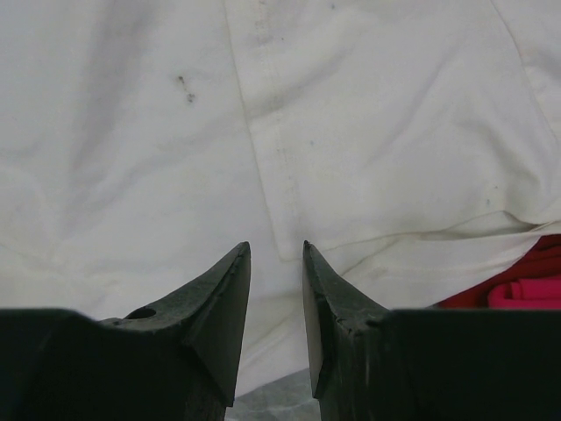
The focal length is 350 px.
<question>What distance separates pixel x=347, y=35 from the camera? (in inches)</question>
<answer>Roughly 7.4 inches</answer>
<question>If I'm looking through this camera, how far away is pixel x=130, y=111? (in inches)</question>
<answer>Roughly 7.7 inches</answer>
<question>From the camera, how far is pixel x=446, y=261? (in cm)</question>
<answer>Roughly 22.0 centimeters</answer>
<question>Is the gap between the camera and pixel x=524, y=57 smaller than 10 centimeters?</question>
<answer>No</answer>
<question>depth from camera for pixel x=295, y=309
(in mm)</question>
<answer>Roughly 245 millimeters</answer>
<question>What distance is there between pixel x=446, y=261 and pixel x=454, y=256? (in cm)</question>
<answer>Roughly 0.6 centimeters</answer>
